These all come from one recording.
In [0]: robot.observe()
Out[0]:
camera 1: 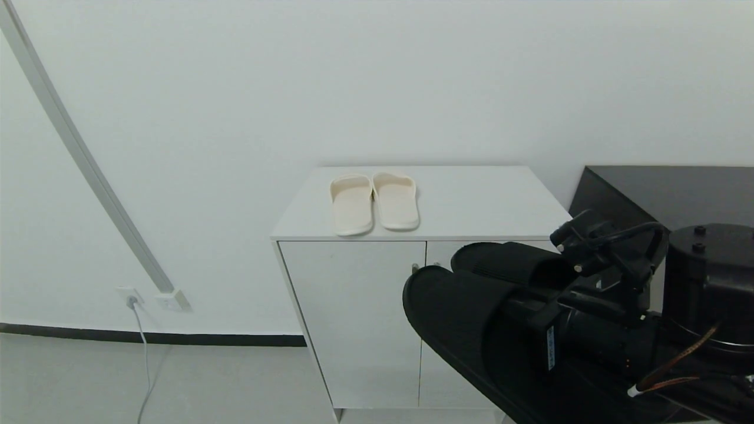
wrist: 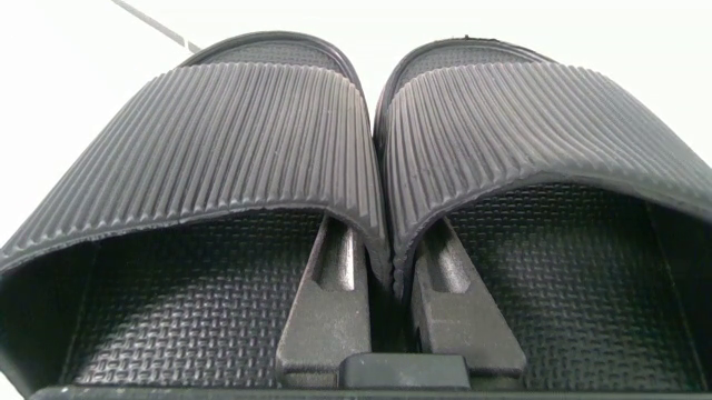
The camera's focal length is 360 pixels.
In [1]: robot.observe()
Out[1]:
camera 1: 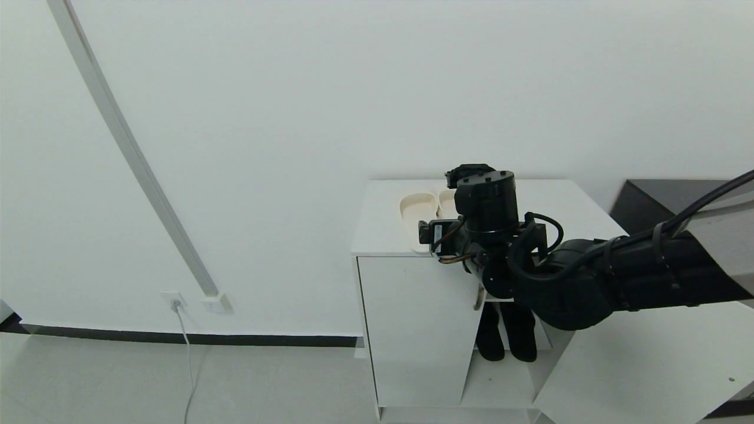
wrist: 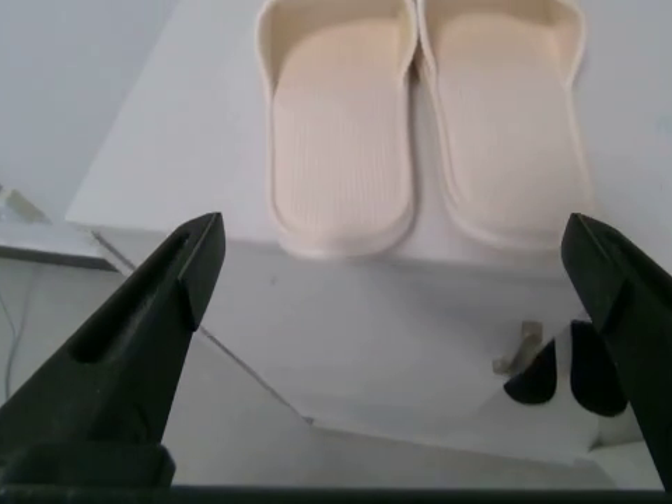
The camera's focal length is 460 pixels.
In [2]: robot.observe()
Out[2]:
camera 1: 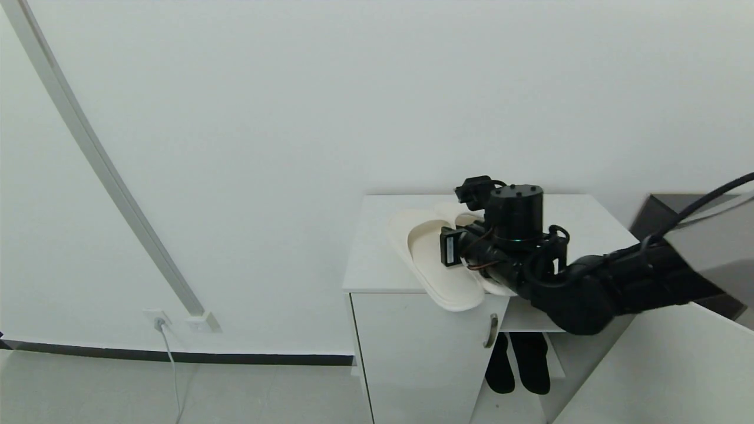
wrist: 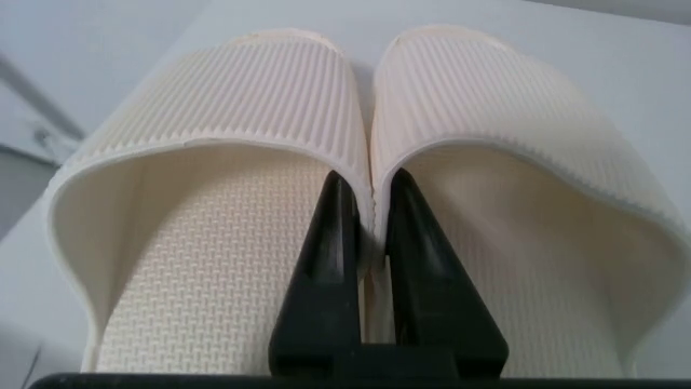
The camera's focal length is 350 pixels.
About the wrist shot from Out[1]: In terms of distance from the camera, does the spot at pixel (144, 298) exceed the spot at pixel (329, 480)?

nope

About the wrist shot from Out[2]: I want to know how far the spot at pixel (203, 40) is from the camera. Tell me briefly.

About 27.1 centimeters.

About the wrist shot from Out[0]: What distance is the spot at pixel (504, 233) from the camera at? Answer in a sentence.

It's roughly 10.3 centimeters from the lens.

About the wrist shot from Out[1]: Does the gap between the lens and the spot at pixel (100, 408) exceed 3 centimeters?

yep

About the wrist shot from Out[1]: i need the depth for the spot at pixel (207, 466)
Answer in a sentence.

The camera is 86.1 centimeters from the spot at pixel (207, 466).

